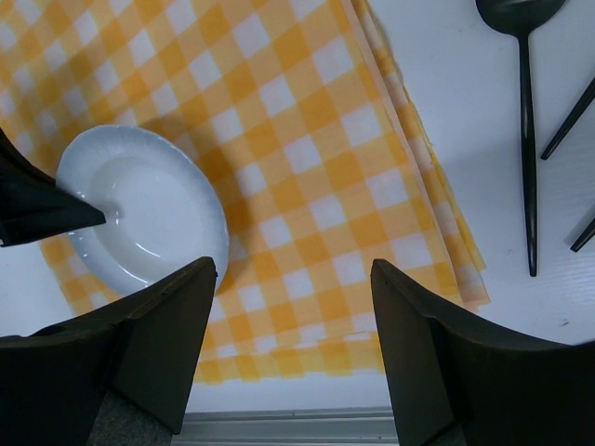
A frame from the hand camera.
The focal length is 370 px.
Query: What's the 3D distance the point at [98, 59] to the point at [440, 128]? Roughly is fine. Tell me briefly.
Result: The point at [98, 59] and the point at [440, 128] sit about 0.33 m from each other.
Query: What distance separates the point at [125, 414] from the camera? Roughly is fine. Tell me briefly.
Result: In camera coordinates, the point at [125, 414] has a depth of 0.08 m.
Query: Find the depth of the point at [98, 59]. Roughly is fine. Tell me briefly.
Result: The depth of the point at [98, 59] is 0.35 m.
